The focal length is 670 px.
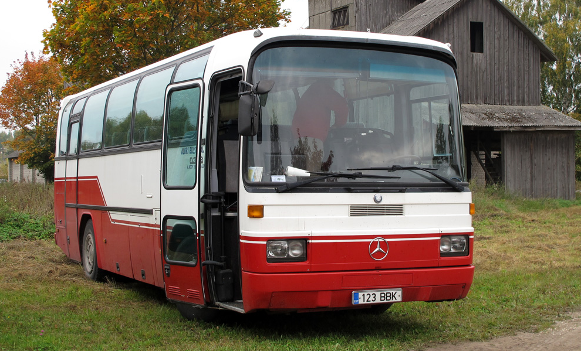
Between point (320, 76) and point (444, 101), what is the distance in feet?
4.67

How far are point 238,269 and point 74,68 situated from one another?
1458cm

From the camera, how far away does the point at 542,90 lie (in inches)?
2173

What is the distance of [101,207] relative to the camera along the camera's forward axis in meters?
10.3

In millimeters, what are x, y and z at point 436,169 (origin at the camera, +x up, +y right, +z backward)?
(60, 1490, -6857)

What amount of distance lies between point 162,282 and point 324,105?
3190 mm

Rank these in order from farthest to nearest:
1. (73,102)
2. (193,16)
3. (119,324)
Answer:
(193,16)
(73,102)
(119,324)

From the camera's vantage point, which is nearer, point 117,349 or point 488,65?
point 117,349

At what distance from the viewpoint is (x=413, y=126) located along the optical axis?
22.7 ft

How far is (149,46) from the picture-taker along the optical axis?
19.1 metres

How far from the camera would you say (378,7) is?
106 feet

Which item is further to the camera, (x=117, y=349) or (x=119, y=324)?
(x=119, y=324)

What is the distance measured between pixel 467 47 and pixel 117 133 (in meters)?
21.9

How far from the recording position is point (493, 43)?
29.5 m

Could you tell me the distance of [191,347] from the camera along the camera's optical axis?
652 cm

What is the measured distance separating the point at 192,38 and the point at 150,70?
1036cm

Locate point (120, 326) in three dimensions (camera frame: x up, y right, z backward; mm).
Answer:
(-1695, -1909, -7551)

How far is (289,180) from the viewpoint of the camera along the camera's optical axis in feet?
20.7

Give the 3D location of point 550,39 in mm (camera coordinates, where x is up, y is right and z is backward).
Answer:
(10534, 20138, -51875)

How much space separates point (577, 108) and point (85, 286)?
51.0 m

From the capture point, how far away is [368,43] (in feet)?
22.5

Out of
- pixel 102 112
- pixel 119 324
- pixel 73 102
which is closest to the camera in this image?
pixel 119 324
